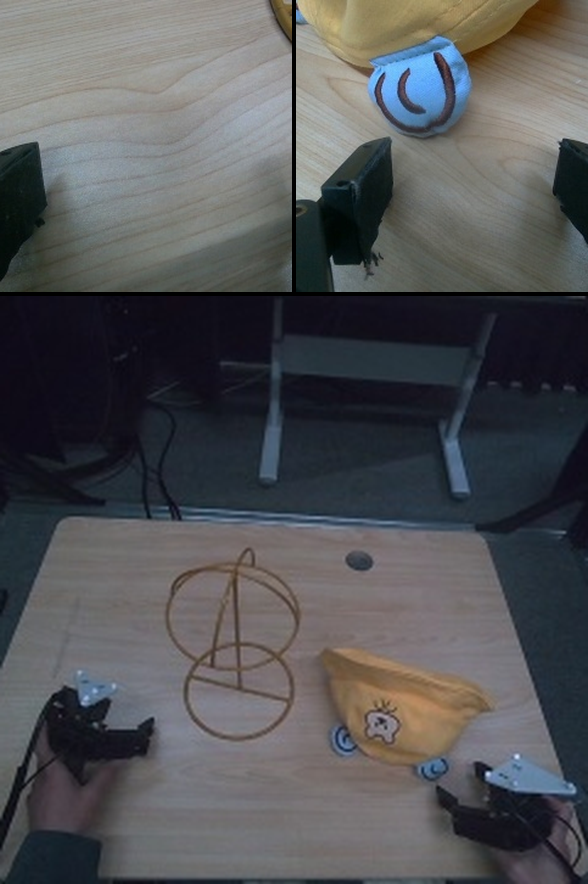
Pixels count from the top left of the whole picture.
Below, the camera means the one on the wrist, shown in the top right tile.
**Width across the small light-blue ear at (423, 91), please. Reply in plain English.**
Probably around 4.0 centimeters.

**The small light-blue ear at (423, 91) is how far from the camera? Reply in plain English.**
That's 9.9 centimeters.

